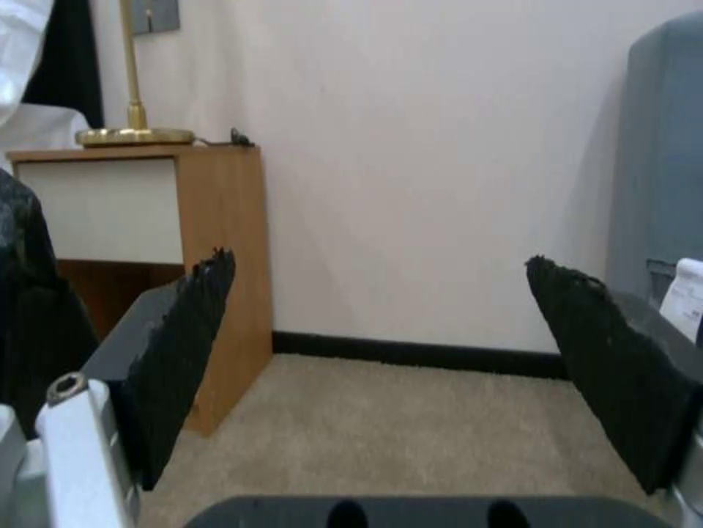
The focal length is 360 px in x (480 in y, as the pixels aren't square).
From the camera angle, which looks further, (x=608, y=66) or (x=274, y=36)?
(x=274, y=36)

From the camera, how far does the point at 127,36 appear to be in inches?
30.24

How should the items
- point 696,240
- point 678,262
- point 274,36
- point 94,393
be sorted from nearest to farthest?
point 94,393, point 678,262, point 696,240, point 274,36

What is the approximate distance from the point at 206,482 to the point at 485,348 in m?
0.664

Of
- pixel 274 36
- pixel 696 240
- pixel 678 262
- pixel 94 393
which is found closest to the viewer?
pixel 94 393

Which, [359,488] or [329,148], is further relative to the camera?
[329,148]

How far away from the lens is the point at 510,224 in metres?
0.841

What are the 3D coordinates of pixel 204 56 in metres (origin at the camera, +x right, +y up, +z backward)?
(-0.396, 0.419, -0.953)

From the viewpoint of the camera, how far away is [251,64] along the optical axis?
926 mm

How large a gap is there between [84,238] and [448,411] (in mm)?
805

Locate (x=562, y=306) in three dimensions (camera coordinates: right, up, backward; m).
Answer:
(0.061, -0.009, -0.103)

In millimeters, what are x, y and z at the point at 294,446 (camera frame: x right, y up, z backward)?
(-113, -270, -704)

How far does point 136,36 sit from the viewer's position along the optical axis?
988mm

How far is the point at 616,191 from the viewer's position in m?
0.751

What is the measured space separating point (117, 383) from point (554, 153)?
2.967 feet

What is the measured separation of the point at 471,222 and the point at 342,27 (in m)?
0.472

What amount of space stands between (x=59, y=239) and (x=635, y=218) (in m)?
1.136

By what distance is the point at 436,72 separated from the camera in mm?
826

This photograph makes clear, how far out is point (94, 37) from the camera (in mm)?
1004

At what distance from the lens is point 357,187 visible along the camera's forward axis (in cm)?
91.2

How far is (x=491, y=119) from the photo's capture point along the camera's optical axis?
816mm

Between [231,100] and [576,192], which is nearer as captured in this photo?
[576,192]

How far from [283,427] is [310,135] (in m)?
0.537
